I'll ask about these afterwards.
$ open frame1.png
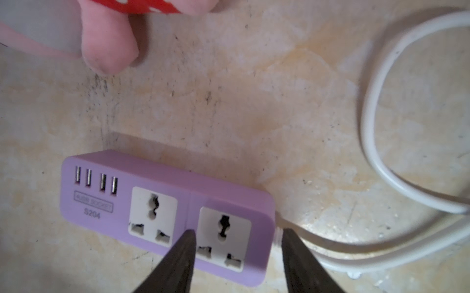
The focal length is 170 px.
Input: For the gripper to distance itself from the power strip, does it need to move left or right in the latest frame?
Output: right
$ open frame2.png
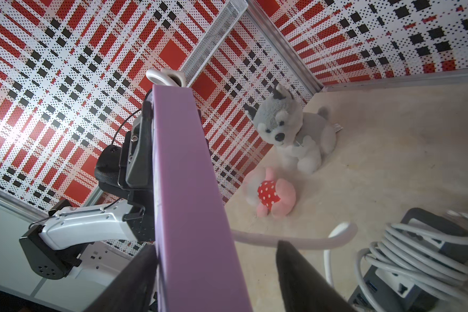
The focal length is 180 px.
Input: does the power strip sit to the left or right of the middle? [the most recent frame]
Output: right
